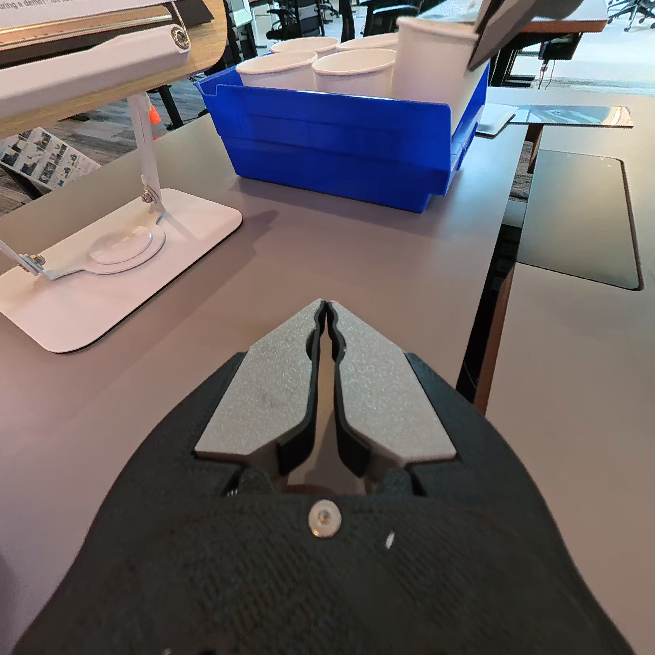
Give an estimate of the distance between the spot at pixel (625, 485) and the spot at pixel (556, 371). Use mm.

68 millimetres

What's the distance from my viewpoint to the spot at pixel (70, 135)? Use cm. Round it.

277 centimetres

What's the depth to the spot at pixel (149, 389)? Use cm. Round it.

20 centimetres

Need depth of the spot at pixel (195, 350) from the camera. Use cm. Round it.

22 centimetres

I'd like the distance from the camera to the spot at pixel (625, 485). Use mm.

149 millimetres

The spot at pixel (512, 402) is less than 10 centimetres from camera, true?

no

